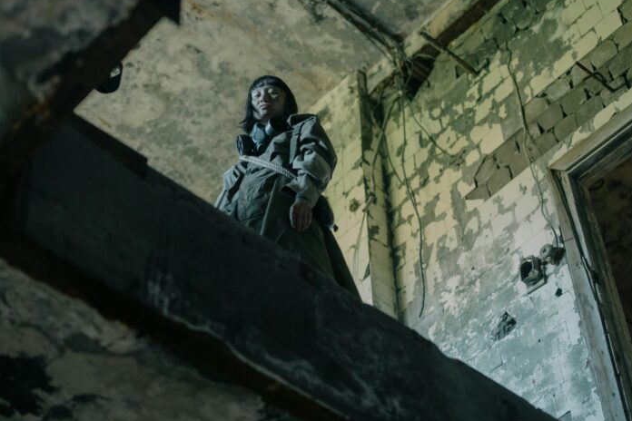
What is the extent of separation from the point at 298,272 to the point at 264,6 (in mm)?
5668

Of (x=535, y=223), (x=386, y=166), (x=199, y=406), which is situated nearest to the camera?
(x=199, y=406)

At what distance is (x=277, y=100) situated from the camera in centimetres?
509

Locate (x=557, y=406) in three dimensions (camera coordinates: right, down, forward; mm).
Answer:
(1233, 997, 5109)

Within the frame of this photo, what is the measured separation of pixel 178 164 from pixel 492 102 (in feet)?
11.7

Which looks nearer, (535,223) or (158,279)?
(158,279)

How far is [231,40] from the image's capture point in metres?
8.71

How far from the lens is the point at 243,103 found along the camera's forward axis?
908 centimetres

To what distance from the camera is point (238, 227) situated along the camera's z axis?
121 inches

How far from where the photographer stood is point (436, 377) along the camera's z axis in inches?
133

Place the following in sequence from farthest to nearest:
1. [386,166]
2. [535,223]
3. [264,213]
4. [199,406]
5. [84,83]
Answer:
[386,166] > [535,223] > [264,213] > [199,406] > [84,83]

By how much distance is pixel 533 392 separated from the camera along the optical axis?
17.4 feet

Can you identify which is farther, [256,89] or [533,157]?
[533,157]

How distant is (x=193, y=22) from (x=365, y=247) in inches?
112

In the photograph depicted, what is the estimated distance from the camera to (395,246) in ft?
23.4

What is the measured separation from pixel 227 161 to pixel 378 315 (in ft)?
20.6

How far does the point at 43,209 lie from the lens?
255 centimetres

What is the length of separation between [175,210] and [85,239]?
14.7 inches

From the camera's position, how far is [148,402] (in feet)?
9.50

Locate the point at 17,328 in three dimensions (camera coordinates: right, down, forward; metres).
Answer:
(-0.81, 0.32, 2.72)

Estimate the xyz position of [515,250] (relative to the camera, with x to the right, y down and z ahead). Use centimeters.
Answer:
(119, 24, 597)

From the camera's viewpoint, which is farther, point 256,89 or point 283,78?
point 283,78

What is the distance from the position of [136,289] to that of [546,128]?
424cm
